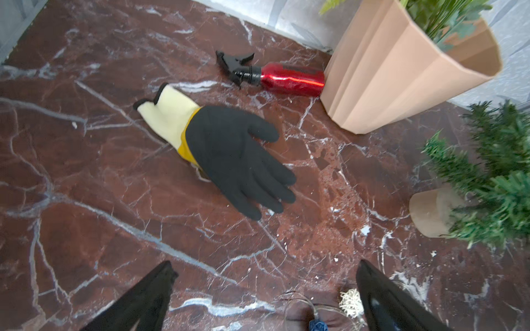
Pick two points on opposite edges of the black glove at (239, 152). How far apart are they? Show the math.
Actual span ≈ 24.9 cm
Edges: (165, 83), (293, 202)
Apparent span = √((293 - 165)² + (202 - 83)²) = 175 px
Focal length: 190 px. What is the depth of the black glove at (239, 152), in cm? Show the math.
Depth = focal length × actual span / apparent span = 190 × 24.9 / 175 = 27.0 cm
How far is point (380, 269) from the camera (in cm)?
30.5
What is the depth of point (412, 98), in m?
0.254
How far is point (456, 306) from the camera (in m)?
0.329
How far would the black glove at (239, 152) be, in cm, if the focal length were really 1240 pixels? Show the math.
Depth = focal length × actual span / apparent span = 1240 × 24.9 / 175 = 176.4 cm
